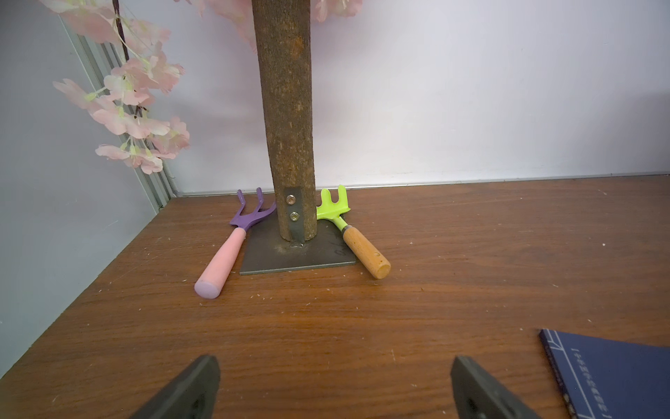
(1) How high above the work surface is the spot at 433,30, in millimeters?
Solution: 226 mm
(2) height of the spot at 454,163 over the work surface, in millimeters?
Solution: 26 mm
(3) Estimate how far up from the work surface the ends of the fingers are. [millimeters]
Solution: 111 mm
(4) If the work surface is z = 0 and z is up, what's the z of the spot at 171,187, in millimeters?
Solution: 17 mm
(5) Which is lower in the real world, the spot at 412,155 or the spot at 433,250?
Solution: The spot at 433,250
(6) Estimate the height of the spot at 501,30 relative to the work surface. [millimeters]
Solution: 223 mm
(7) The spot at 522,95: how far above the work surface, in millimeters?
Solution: 135 mm
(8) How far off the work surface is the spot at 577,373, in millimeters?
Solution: 0 mm
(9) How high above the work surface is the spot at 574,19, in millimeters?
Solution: 231 mm
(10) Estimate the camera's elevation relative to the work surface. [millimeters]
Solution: 206 mm
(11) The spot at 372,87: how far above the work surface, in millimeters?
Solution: 157 mm
